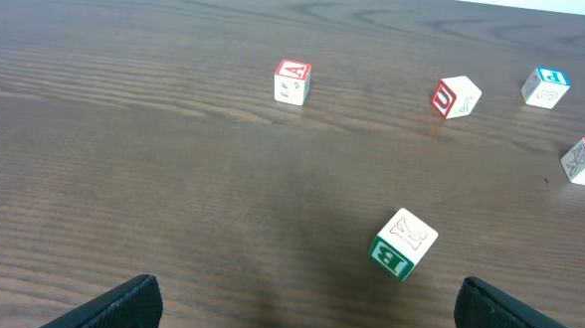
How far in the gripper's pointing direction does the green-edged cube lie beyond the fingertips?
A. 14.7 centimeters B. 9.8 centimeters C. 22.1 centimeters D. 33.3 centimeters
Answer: B
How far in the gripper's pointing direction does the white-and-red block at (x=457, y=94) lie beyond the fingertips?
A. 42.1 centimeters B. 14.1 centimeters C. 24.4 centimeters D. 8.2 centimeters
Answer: C
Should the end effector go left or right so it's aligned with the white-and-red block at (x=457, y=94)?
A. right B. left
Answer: A
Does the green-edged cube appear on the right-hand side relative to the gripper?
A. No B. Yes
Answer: B
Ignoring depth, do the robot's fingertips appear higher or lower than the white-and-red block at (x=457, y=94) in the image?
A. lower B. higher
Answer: A
